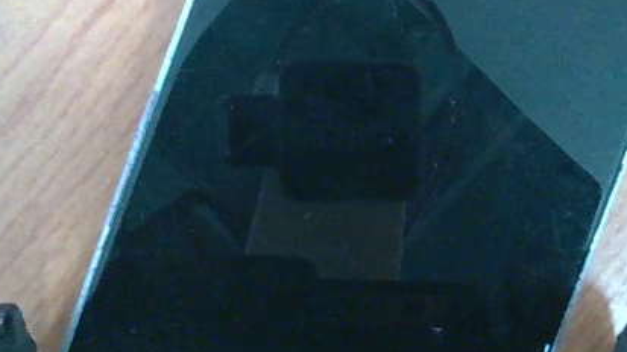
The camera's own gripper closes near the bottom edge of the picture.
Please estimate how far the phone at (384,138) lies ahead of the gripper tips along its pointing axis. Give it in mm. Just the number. 14
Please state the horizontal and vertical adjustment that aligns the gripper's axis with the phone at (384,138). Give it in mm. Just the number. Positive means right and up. 9, 29
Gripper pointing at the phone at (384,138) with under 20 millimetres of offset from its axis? No.
